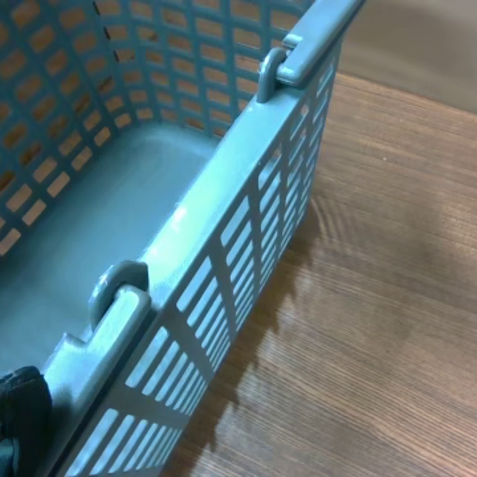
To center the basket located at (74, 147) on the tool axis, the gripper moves 20.5 cm left and 3.6 cm down.
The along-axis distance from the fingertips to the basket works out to 36.4 cm.
